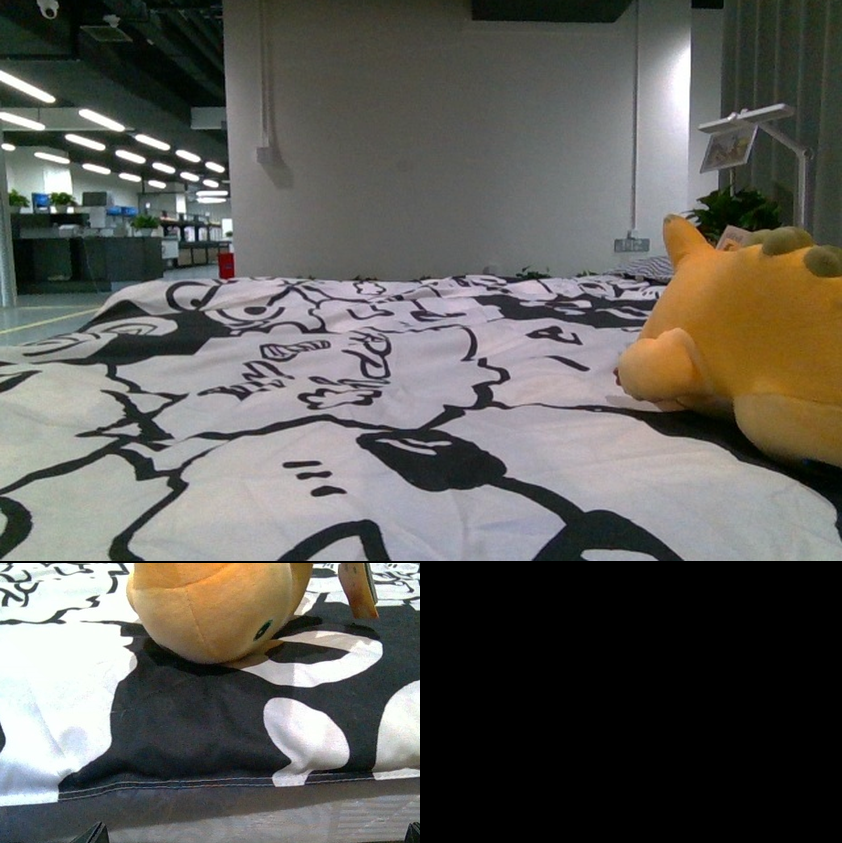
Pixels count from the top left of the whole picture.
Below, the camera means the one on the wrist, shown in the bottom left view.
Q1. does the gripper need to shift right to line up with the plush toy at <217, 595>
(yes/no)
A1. no

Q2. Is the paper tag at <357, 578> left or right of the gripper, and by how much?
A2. right 9.5 centimetres

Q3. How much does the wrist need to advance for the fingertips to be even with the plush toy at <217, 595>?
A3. 12.3 centimetres

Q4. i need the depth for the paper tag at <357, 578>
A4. 28.3 centimetres

